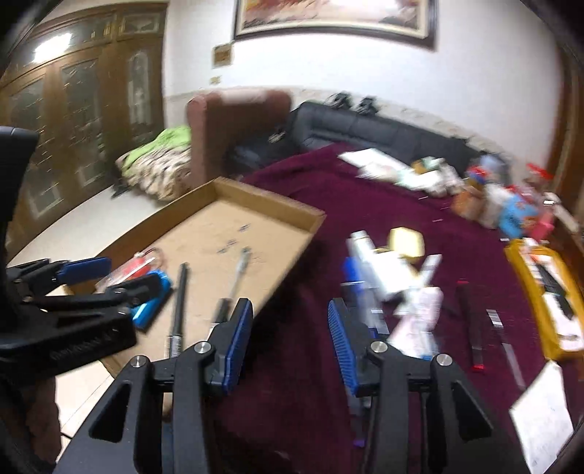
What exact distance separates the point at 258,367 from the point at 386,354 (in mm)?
147

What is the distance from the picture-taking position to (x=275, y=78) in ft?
5.468

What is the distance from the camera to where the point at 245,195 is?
1.157ft

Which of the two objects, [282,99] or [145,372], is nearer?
[145,372]

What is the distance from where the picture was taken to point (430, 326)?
0.712 feet

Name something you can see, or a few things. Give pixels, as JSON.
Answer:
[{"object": "yellow package", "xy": [547, 292]}, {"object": "tray", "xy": [292, 255]}]

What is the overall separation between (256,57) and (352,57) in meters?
0.946

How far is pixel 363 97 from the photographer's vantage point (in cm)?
143.8

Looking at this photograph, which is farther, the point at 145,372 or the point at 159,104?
the point at 159,104

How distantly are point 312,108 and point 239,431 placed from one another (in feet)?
6.118

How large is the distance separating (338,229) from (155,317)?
293 mm

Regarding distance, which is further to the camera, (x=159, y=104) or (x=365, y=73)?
(x=159, y=104)

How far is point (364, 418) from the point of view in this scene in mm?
138

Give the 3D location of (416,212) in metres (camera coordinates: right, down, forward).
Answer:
(0.277, -0.072, 0.439)

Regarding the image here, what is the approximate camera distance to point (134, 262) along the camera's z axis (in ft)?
0.751

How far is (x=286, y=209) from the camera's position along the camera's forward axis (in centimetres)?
32.8

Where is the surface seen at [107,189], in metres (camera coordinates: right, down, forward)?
(-2.299, -0.701, 2.042)

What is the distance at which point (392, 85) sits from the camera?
1264 mm
